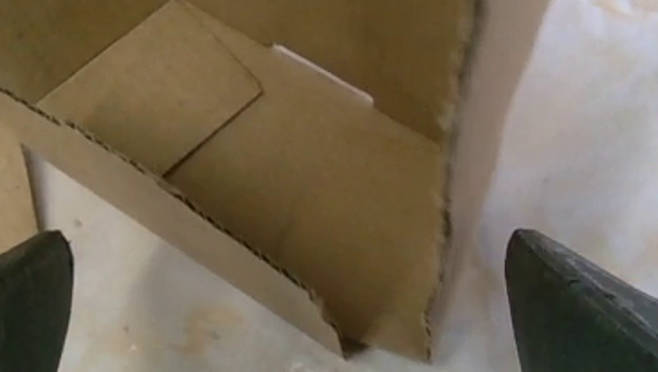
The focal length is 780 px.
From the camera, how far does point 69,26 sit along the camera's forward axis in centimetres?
18.1

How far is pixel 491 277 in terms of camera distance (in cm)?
17.3

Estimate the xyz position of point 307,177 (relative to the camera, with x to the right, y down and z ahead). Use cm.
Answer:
(-0.5, -0.2, 18.4)

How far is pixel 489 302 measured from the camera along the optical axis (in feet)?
0.56

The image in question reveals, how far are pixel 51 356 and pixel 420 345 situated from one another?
0.251 ft

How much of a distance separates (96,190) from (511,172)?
0.10 meters

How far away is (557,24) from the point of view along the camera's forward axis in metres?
0.19

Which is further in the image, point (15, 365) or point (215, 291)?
point (215, 291)

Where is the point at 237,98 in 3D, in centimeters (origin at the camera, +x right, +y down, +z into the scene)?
(-2.3, -2.2, 19.1)

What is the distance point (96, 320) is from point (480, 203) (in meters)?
0.09

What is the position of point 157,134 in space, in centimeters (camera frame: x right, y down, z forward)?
(-4.2, -1.3, 19.1)

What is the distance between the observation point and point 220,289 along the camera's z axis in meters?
0.18

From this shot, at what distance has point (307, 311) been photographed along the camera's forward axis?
0.515ft

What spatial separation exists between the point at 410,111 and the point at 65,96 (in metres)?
0.09

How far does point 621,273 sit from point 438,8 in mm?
74

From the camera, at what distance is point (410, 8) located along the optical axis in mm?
143

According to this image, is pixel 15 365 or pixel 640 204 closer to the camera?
pixel 15 365

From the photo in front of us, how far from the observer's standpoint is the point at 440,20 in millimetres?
141

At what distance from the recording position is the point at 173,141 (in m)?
0.19
